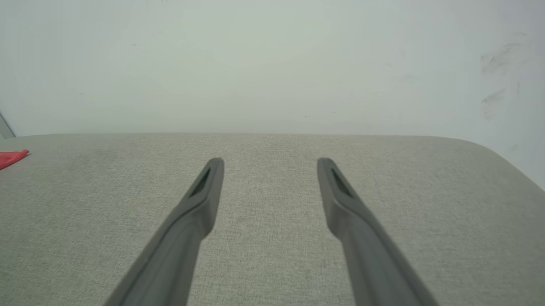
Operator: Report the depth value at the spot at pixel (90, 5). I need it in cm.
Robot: The spot at pixel (90, 5) has a depth from the camera of 51.7 centimeters.
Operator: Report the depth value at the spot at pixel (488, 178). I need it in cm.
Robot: The spot at pixel (488, 178) has a depth from the camera of 33.7 centimeters.
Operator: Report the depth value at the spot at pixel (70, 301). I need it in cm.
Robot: The spot at pixel (70, 301) has a depth from the camera of 20.6 centimeters.
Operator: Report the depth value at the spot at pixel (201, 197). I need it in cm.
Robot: The spot at pixel (201, 197) has a depth from the camera of 8.5 centimeters.
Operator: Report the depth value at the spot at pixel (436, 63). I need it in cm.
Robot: The spot at pixel (436, 63) has a depth from the camera of 52.1 centimeters.
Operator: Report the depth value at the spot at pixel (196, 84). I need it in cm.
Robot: The spot at pixel (196, 84) has a depth from the camera of 59.1 centimeters.
